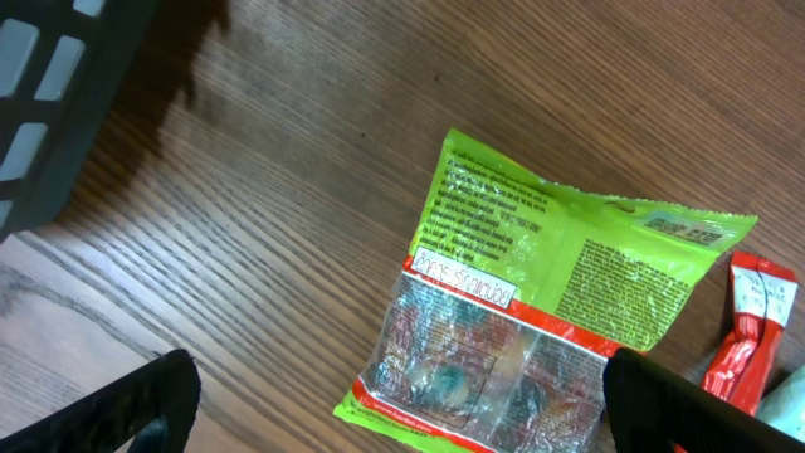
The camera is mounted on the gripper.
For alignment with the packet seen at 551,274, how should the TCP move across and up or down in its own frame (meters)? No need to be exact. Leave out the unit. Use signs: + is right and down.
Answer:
(0.07, 0.03)
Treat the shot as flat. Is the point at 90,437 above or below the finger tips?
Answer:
below
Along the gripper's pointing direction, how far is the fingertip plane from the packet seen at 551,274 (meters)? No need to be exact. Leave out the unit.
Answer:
0.09
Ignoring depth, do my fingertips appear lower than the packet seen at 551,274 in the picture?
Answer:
yes
